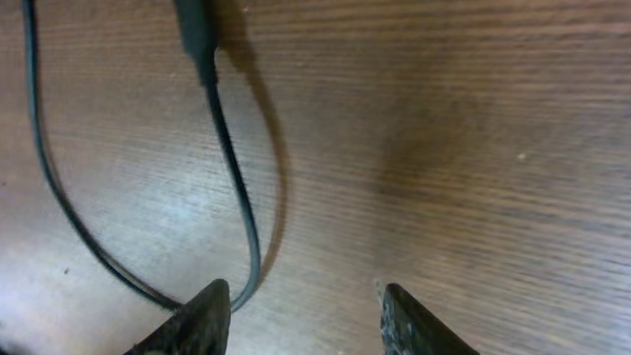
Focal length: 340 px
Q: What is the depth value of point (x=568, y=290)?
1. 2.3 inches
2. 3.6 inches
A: 2
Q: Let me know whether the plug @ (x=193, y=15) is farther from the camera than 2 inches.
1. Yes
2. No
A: 1
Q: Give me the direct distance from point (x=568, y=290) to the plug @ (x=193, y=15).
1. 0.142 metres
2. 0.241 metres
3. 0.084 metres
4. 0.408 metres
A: 1
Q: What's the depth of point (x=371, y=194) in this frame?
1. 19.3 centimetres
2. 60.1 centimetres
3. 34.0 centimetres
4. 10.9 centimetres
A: 4
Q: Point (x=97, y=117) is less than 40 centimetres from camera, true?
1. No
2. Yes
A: 2
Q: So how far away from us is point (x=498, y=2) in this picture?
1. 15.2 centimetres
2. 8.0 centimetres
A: 2
